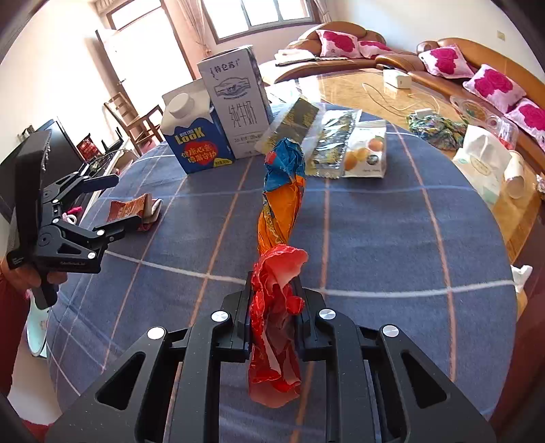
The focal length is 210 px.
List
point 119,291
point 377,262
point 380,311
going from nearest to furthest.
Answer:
point 380,311
point 377,262
point 119,291

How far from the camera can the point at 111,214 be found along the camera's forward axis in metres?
0.230

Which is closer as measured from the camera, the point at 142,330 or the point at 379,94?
the point at 142,330

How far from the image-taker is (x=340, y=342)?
0.061 meters

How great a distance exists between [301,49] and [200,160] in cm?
232.6

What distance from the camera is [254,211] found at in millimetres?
189

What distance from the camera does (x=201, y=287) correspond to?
0.154 m

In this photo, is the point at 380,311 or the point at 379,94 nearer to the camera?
the point at 380,311

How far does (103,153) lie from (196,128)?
1609 mm

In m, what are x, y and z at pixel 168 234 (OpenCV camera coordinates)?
(-0.105, 0.011, 0.202)

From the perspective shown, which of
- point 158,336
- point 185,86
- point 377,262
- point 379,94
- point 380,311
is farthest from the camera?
point 379,94

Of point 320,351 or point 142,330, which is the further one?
point 142,330

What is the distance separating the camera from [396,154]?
178mm

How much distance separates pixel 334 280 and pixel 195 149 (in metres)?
0.213

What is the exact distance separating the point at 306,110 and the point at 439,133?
1.432ft

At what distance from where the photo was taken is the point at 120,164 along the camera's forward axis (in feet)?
4.066

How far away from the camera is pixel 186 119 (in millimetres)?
202

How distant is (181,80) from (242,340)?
3665 millimetres

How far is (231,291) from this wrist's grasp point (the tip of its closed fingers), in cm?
3.5

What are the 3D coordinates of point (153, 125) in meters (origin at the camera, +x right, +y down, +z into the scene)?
(-1.228, -1.041, 1.811)

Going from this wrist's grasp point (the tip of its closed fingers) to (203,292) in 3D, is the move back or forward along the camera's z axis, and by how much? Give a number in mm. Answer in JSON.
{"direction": "forward", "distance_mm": 22}

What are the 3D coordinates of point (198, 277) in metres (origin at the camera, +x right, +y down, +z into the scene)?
(-0.058, 0.044, 0.160)

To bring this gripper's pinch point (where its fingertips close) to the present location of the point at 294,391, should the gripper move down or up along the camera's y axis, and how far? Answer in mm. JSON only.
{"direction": "down", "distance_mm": 42}

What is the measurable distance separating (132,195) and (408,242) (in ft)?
1.138

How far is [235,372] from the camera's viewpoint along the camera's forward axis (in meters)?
0.108

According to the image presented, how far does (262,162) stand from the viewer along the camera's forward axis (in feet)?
0.767

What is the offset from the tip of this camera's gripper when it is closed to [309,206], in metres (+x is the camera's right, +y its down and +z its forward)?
(0.033, -0.051, 0.046)
